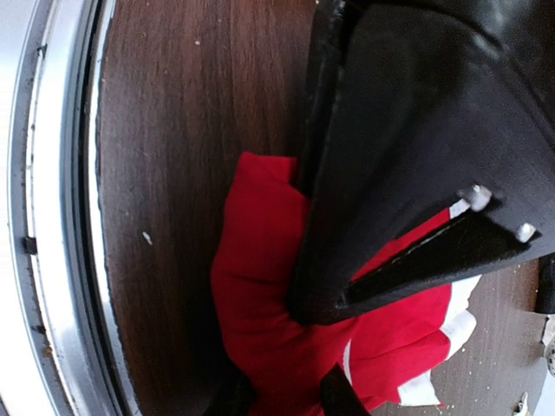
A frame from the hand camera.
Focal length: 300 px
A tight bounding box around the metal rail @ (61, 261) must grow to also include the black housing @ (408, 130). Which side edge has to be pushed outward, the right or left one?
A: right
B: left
A
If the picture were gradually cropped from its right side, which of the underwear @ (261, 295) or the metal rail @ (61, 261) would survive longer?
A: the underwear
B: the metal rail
B
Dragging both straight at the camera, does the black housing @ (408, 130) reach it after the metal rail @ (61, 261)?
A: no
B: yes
A
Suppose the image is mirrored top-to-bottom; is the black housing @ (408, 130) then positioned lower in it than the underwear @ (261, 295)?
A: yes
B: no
A
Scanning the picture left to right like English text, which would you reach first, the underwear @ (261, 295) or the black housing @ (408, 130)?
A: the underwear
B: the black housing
A
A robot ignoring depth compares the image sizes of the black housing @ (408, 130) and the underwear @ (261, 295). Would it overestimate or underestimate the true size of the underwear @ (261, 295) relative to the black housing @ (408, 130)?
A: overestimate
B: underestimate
B
